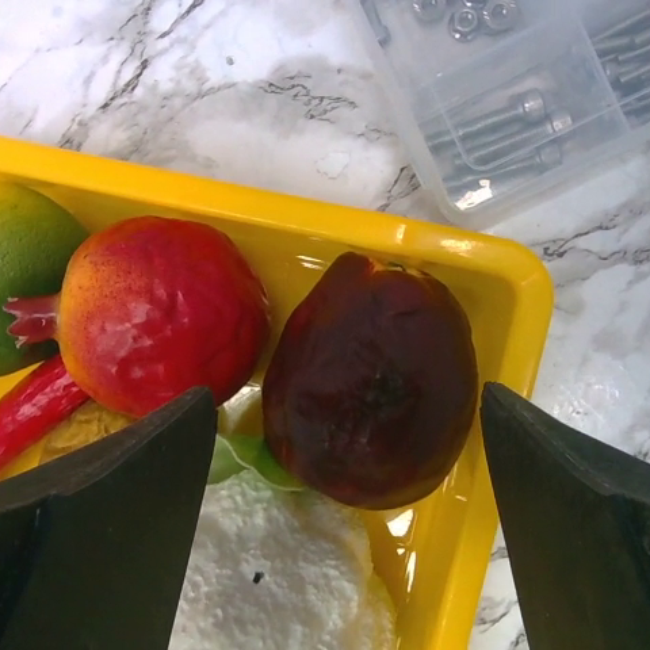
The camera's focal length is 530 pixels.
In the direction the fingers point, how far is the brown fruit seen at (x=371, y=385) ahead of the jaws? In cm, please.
1.0cm.
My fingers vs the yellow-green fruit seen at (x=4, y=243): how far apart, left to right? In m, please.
Left 0.117m.
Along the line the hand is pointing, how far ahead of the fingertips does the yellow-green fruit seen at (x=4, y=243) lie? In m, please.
0.057m.
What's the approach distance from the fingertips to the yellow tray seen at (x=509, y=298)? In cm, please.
3.3cm.
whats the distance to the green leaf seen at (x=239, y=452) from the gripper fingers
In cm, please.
5.1cm.
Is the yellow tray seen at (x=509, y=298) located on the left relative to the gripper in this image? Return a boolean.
False
